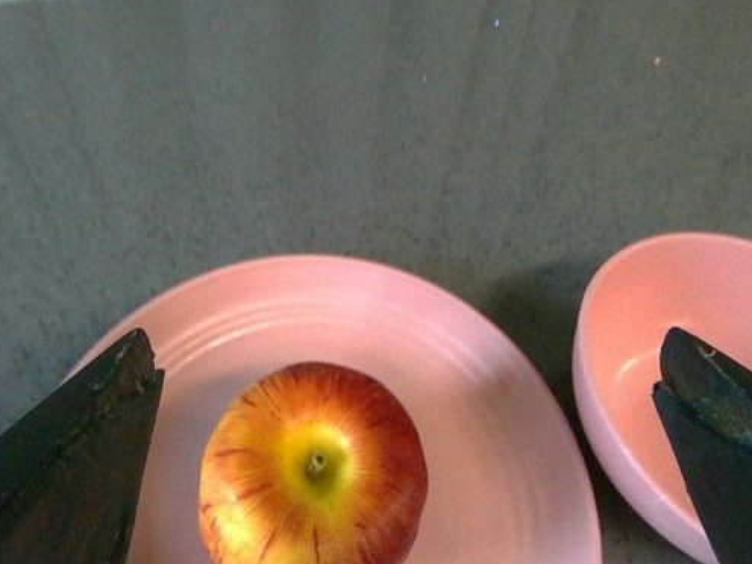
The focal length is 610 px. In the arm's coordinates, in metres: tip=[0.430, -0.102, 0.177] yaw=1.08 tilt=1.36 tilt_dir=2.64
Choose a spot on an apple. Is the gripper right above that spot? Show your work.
Apple: at (313, 473)
Where the gripper would land: (357, 530)
Error right in the image ~ -0.012 m
Error up in the image ~ 0.015 m
Image right, in the arm's axes = (cos(yaw), sin(yaw)) = (cos(1.08), sin(1.08)) = (0.471, 0.882)
Image up, in the arm's axes = (-sin(yaw), cos(yaw)) = (-0.882, 0.471)
Move = error right * image right + error up * image up = -0.012 * (0.471, 0.882) + 0.015 * (-0.882, 0.471) = (-0.019, -0.004) m
Target = tip + move = (0.430, -0.102) + (-0.019, -0.004) = (0.411, -0.106) m
Length of the move = sqrt((-0.019)**2 + (-0.004)**2) = 0.019 m
Lined up (within 0.02 m)? 0.019 < 0.02, so yes
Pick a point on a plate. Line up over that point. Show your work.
Plate: at (511, 496)
Where the gripper would land: (357, 530)
Error right in the image ~ 0.062 m
Error up in the image ~ 0.033 m
Image right, in the arm's axes = (cos(yaw), sin(yaw)) = (cos(1.08), sin(1.08)) = (0.471, 0.882)
Image up, in the arm's axes = (-sin(yaw), cos(yaw)) = (-0.882, 0.471)
Move = error right * image right + error up * image up = 0.062 * (0.471, 0.882) + 0.033 * (-0.882, 0.471) = (0.000, 0.070) m
Target = tip + move = (0.430, -0.102) + (0.000, 0.070) = (0.430, -0.032) m
Length of the move = sqrt(0.000**2 + 0.070**2) = 0.070 m
Lined up before the move (within 0.02 m)? 0.070 >= 0.02, so no
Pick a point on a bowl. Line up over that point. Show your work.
Bowl: at (746, 296)
Where the gripper would land: (357, 530)
Error right in the image ~ 0.171 m
Error up in the image ~ 0.104 m
Image right, in the arm's axes = (cos(yaw), sin(yaw)) = (cos(1.08), sin(1.08)) = (0.471, 0.882)
Image up, in the arm's axes = (-sin(yaw), cos(yaw)) = (-0.882, 0.471)
Move = error right * image right + error up * image up = 0.171 * (0.471, 0.882) + 0.104 * (-0.882, 0.471) = (-0.011, 0.200) m
Target = tip + move = (0.430, -0.102) + (-0.011, 0.200) = (0.419, 0.098) m
Length of the move = sqrt((-0.011)**2 + 0.200**2) = 0.200 m
Lined up before the move (within 0.02 m)? 0.200 >= 0.02, so no
